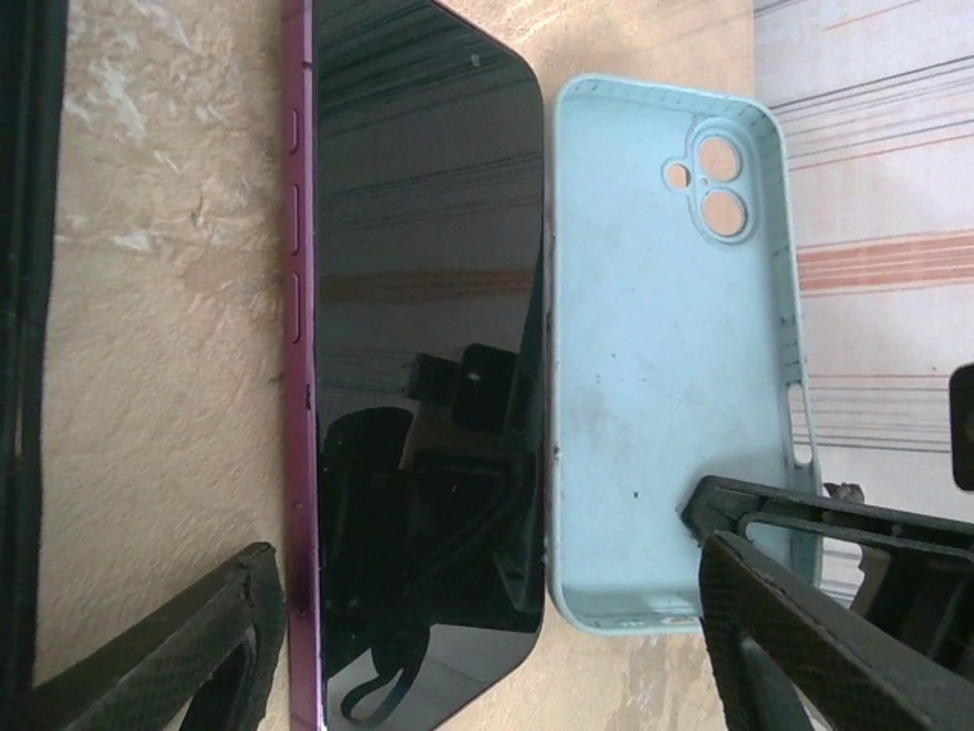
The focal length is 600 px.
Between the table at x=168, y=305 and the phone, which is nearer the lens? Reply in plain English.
Comparing how far the phone and the table are from the camera, the nearer is the table.

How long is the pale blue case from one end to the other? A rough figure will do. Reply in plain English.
In the real world, the longest dimension of the pale blue case is about 155 millimeters.

